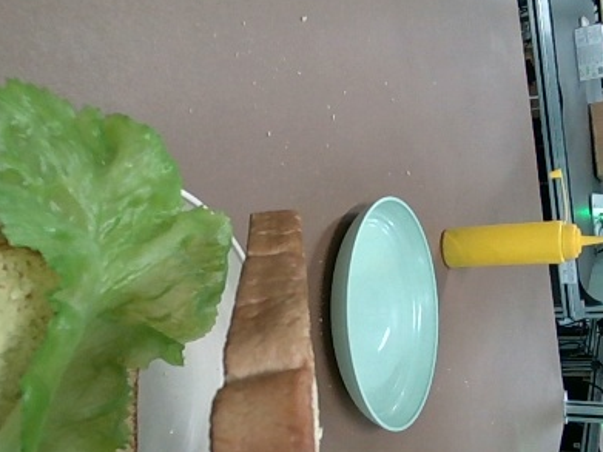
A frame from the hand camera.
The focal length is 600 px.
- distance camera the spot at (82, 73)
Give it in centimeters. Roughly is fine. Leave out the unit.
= 28
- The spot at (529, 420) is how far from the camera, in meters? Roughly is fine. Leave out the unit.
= 1.09
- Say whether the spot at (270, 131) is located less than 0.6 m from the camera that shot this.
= Yes.
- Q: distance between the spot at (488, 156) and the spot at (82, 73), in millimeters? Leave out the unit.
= 777
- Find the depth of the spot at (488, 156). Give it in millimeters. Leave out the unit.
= 945
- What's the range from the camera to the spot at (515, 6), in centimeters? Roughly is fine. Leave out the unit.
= 127
